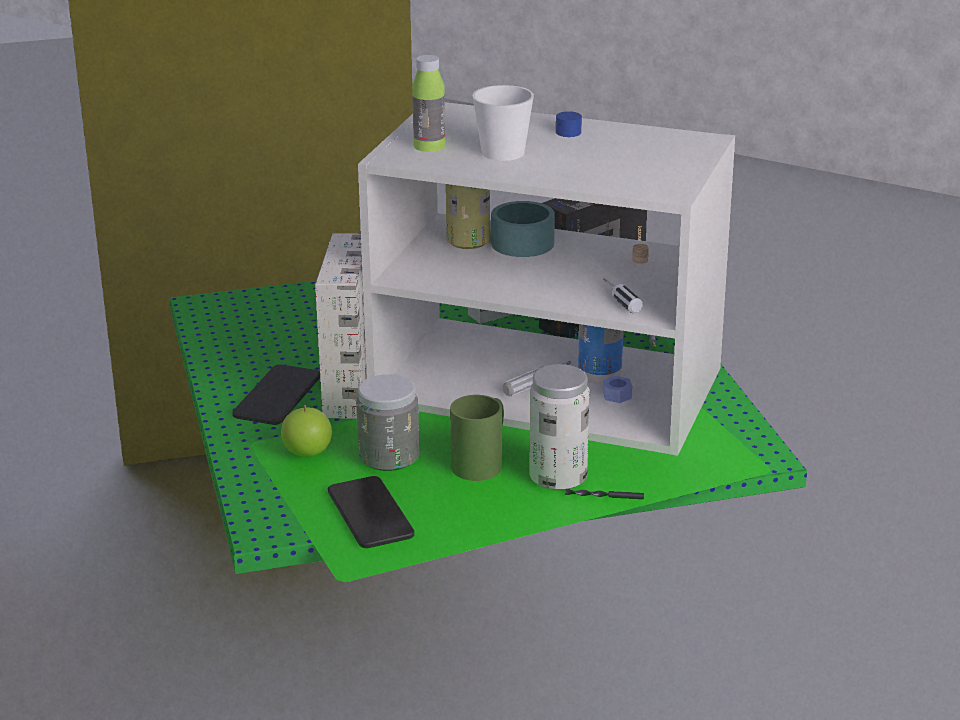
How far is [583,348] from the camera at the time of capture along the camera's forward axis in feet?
8.469

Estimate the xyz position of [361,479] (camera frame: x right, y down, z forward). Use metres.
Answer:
(-0.157, 0.158, 2.376)

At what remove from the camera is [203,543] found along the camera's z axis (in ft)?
11.985

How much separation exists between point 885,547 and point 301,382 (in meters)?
1.519

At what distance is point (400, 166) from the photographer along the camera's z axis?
2394mm

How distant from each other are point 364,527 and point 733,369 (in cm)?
216.1

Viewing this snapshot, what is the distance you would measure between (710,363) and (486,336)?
359mm

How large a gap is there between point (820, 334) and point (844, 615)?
3.854 feet

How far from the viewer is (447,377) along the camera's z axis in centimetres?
261.5

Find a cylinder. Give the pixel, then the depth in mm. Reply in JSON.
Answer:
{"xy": [568, 124], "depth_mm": 2475}

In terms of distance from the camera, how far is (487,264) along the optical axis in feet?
8.328

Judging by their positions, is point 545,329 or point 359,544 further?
point 545,329

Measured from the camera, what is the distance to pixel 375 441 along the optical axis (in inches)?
93.89

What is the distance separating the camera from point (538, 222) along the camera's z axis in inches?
100.32

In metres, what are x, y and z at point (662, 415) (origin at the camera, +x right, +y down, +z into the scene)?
(0.256, 0.078, 2.513)

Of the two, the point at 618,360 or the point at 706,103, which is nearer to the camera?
the point at 618,360

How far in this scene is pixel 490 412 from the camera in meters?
2.405
